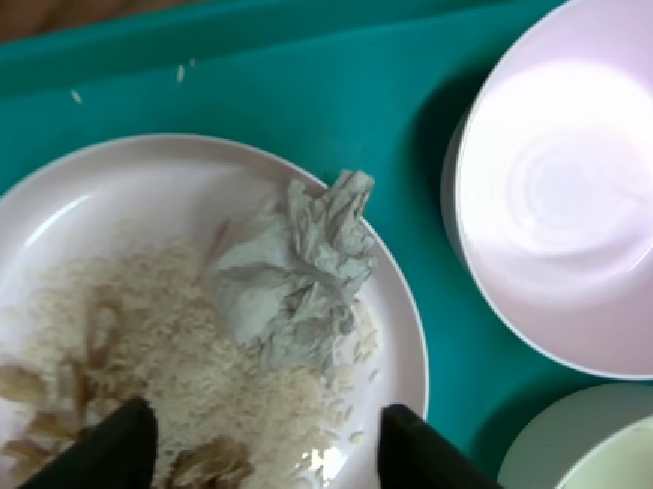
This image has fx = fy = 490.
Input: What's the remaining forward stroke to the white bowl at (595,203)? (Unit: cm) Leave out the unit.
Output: 10.7
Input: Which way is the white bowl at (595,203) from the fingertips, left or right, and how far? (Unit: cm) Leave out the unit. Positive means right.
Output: 12.8
